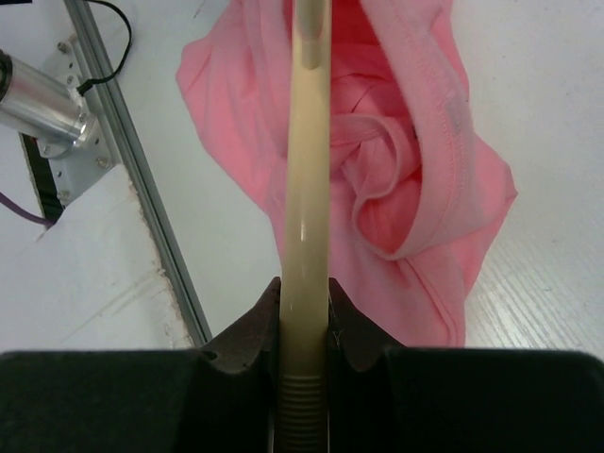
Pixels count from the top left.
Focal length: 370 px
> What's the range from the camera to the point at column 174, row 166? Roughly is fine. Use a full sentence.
In this image, the depth of the point at column 174, row 166 is roughly 35 centimeters.
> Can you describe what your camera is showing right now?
A crumpled pink cloth lies on a white surface behind my gripper, with a metal cylinder and some cables off to the left.
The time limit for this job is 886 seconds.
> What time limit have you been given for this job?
886 seconds
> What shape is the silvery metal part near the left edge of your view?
It is shaped like a cylinder.
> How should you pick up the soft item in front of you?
Pinch a raised fold and lift gently.
